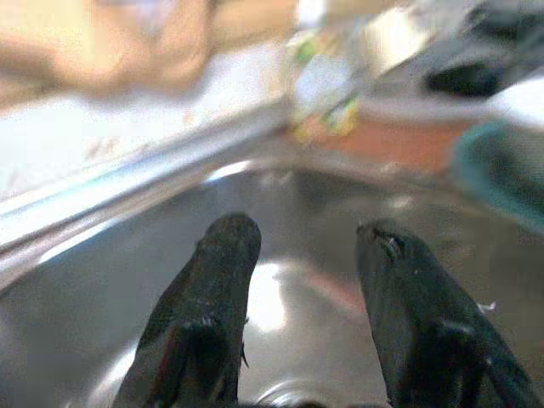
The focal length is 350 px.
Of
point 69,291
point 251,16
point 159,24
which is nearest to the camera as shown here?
point 69,291

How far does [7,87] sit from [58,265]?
17.9cm

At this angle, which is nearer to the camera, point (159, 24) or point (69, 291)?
point (69, 291)

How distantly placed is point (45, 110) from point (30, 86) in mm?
25

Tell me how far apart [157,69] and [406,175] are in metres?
0.286

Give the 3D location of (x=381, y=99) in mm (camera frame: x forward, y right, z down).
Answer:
(461, 143, -141)

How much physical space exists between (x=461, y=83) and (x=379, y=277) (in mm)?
370

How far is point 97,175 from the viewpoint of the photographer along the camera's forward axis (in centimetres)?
37.3

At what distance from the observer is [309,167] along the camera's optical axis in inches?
14.37

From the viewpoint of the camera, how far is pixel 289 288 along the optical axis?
16.36 inches

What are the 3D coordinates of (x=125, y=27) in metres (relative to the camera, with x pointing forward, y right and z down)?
(0.348, -0.152, -0.181)

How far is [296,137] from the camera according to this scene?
0.434m

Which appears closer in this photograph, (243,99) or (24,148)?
(24,148)

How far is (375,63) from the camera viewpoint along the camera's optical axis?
49.8 cm

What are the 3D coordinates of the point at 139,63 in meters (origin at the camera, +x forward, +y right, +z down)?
(0.365, -0.143, -0.151)

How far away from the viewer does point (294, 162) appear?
0.373 meters

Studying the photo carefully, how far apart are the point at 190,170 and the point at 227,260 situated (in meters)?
0.340

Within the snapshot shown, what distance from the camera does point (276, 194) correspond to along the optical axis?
1.274 ft

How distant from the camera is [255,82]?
477 mm

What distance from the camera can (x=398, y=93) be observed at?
0.462 metres

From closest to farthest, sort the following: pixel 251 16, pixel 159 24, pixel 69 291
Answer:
pixel 69 291 → pixel 159 24 → pixel 251 16

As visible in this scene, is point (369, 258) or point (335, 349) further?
point (335, 349)
